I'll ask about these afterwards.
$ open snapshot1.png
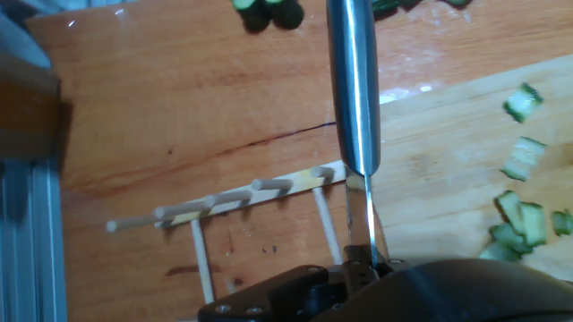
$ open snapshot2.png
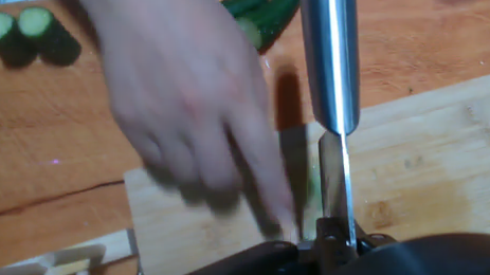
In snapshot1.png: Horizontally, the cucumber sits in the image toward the right.
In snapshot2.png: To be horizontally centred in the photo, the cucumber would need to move right.
